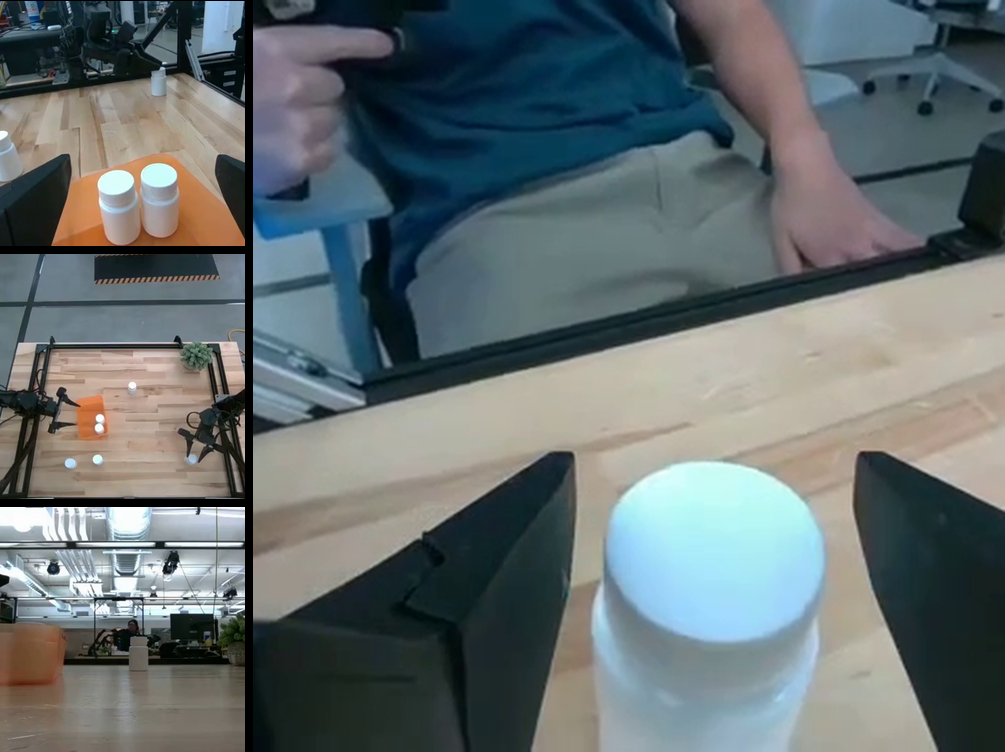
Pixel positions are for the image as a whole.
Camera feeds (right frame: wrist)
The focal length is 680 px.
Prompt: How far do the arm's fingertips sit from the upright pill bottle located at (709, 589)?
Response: About 0.7 in from the upright pill bottle located at (709, 589).

